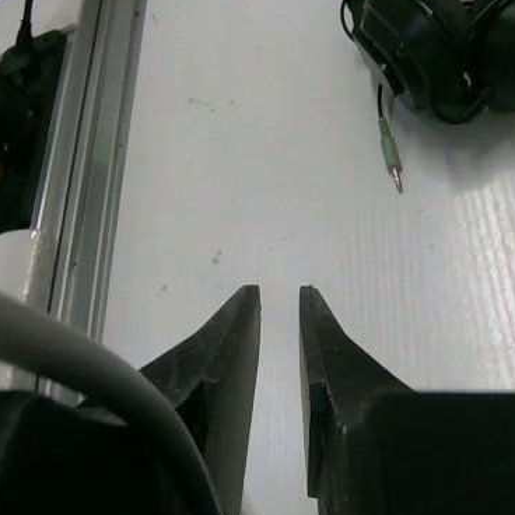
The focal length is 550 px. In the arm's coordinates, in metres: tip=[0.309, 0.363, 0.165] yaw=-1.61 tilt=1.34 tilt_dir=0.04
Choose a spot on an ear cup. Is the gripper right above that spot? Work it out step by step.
Ear cup: pixel (413, 23)
Where the gripper would land: (389, 387)
Offset right in the image ≈ 0.039 m
Offset up in the image ≈ 0.156 m
Image right, in the arm's axes = (cos(yaw), sin(yaw)) = (cos(-1.61), sin(-1.61)) = (-0.039, -0.999)
Image up, in the arm's axes = (-sin(yaw), cos(yaw)) = (0.999, -0.039)
Move = offset right × image right + offset up × image up = 0.039 × (-0.039, -0.999) + 0.156 × (0.999, -0.039) = (0.154, -0.045) m
New position = tip + move = (0.309, 0.363) + (0.154, -0.045) = (0.463, 0.318) m
Distance to move = √(0.154² + (-0.045)²) = 0.160 m
Lined up (within 0.02 m)? 0.160 ≥ 0.02, so no
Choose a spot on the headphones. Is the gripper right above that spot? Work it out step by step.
Headphones: pixel (503, 51)
Where the gripper would land: (389, 387)
Offset right in the image ≈ 0.077 m
Offset up in the image ≈ 0.137 m
Image right, in the arm's axes = (cos(yaw), sin(yaw)) = (cos(-1.61), sin(-1.61)) = (-0.039, -0.999)
Image up, in the arm's axes = (-sin(yaw), cos(yaw)) = (0.999, -0.039)
Move = offset right × image right + offset up × image up = 0.077 × (-0.039, -0.999) + 0.137 × (0.999, -0.039) = (0.134, -0.082) m
New position = tip + move = (0.309, 0.363) + (0.134, -0.082) = (0.443, 0.281) m
Distance to move = √(0.134² + (-0.082)²) = 0.157 m
Lined up (within 0.02 m)? 0.157 ≥ 0.02, so no
